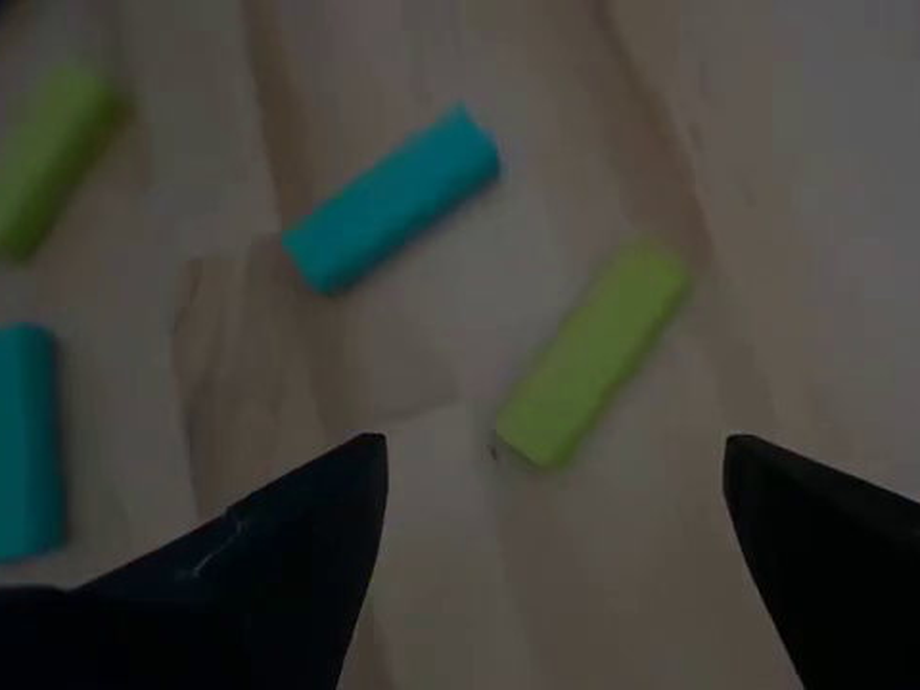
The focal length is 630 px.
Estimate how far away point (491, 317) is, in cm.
20.8
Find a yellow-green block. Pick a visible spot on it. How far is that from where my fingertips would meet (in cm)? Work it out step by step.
Where the fingertips would meet: at (561, 454), depth ≈ 10.9 cm
Yellow-green block: at (614, 326), depth ≈ 19.1 cm
Ahead = object depth − fingertip depth = 19.1 − 10.9 = 8.2 cm
Right of the fingertips ≈ 2.4 cm
Down from the fingertips ≈ -2.5 cm
Straight-line distance = √(ahead² + right² + down²) = √(8.2² + 2.4² + (-2.5)²) = 8.9 cm
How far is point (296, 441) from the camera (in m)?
0.203
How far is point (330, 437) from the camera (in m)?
0.203
